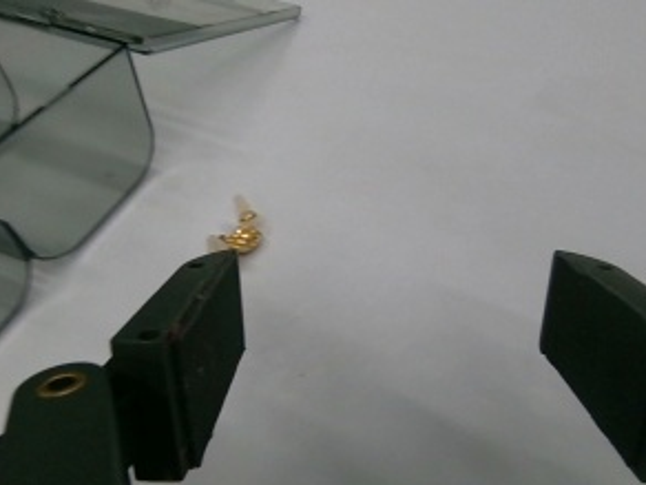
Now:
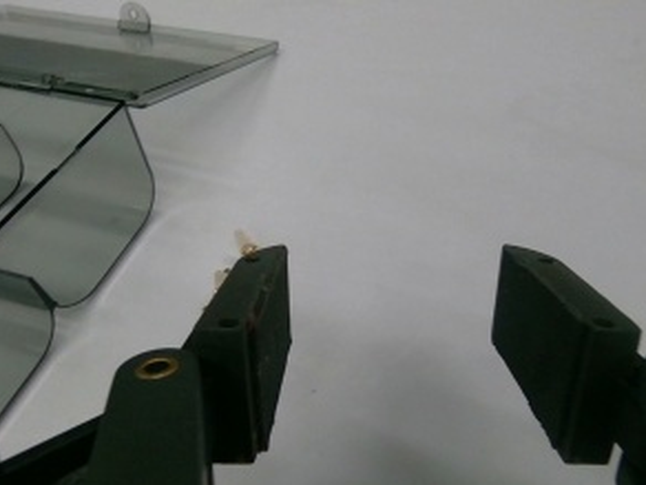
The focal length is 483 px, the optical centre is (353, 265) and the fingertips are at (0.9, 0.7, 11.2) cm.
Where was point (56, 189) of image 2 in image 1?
[42, 130]
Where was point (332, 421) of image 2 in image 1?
[319, 410]
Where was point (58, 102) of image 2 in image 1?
[58, 41]
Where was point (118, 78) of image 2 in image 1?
[124, 22]
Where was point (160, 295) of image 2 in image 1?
[148, 257]
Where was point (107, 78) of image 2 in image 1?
[113, 21]
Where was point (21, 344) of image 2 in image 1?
out of view
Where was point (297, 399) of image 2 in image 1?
[279, 384]
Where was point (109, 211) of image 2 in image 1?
[102, 164]
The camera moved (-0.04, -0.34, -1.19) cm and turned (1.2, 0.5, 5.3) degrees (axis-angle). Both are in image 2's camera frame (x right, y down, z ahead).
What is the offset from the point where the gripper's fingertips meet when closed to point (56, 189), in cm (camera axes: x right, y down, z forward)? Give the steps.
In image 1: (42, 130)
Lens distortion: small
Without the rotation = (42, 130) rotated by (-1.2, -0.5, -5.3) degrees = (27, 170)
Disparity in x = 27 − 56 = -29 px
Pixels from centre = 27 − 353 = -326 px
Depth = (focal length × move right − pixels from centre × move ahead) ÷ disparity = (483 × (-0.04) − (-326) × (-1.19)) ÷ (-29) = (-19.32 − 387.94) ÷ (-29) = -407.26 ÷ (-29) = 14.0 cm
Right of the camera = (x − centre x) × depth ÷ focal length = (56 − 353) × 14.0 ÷ 483 = -8.6 cm
Down from the camera = (y − centre y) × depth ÷ focal length = (189 − 265) × 14.0 ÷ 483 = -2.2 cm
Offset = (right, down, depth) − fingertips = (-8.6, -2.2, 14.0) − (0.9, 0.7, 11.2) = (-9.5, -2.9, 2.8) cm
Would the fingertips close on that exact spot? no
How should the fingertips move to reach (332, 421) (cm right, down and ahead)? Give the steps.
In image 1: (319, 410)
Lens distortion: small
Without the rotation = (319, 410) rotated by (-1.2, -0.5, -5.3) degrees = (329, 424)
Disparity in x = 329 − 332 = -3 px, too small to triangulate
Depth ≈ 13.4 cm
Right of the camera = (x − centre x) × depth ÷ focal length = (332 − 353) × 13.4 ÷ 483 = -0.6 cm
Down from the camera = (y − centre y) × depth ÷ focal length = (421 − 265) × 13.4 ÷ 483 = 4.3 cm
Offset = (right, down, depth) − fingertips = (-0.6, 4.3, 13.4) − (0.9, 0.7, 11.2) = (-1.5, 3.6, 2.2) cm
Would the fingertips close on that exact spot? no
